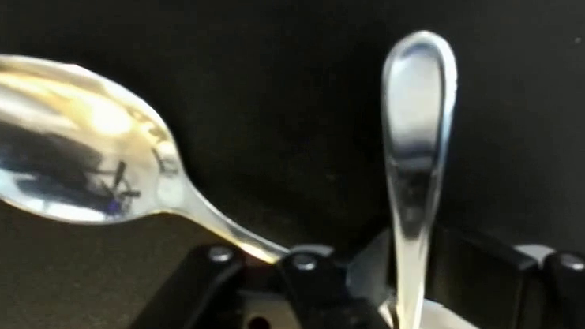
- Work out how far the spoon near (421,103) is from the camera's viewpoint. Report lengths in millimeters. Leave out the unit.
= 147
- the depth at the spot at pixel (80,282)? Report lengths in millimeters. Leave out the unit.
= 167
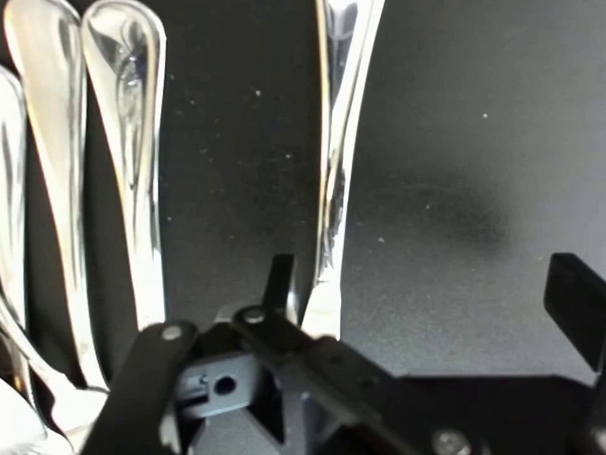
- Work out how far the spot at pixel (562,71) is from the camera's viewpoint. Report lengths in millimeters. Leave out the unit.
= 153
- the depth at the silver knife near (337,126)? Report lengths in millimeters. Leave out the unit.
= 155
